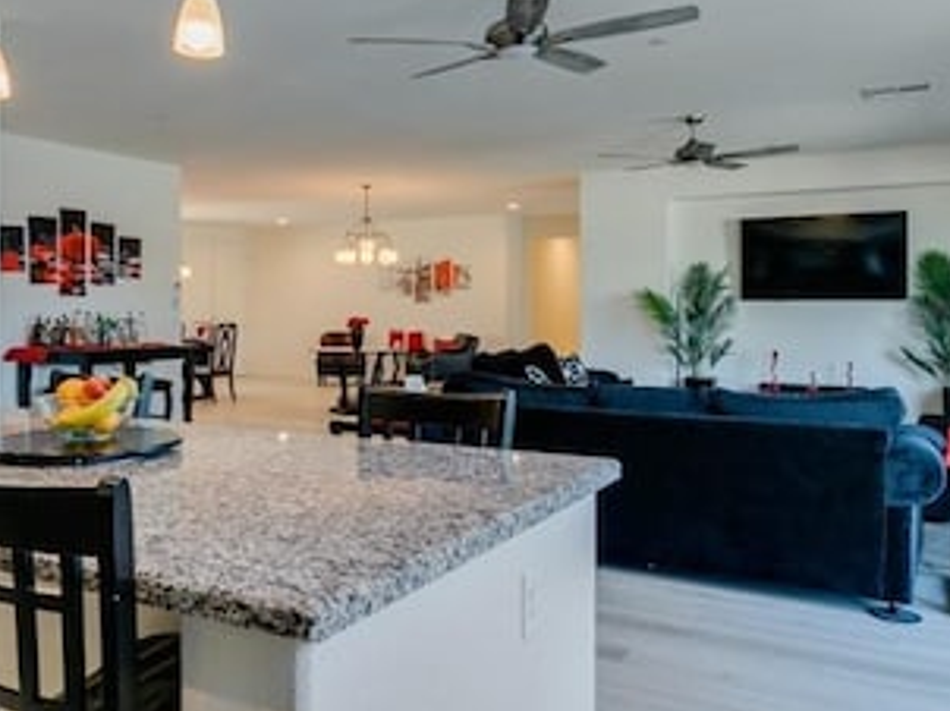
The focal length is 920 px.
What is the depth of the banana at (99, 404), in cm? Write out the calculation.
Edge pixels: (51, 399), (136, 399)
Real size ≈ 20.4 cm
Size in pixels = 136 - 51 = 85 px
Depth = focal length * real size / size in pixels = 920 * 20.4 / 85 = 220.8 cm
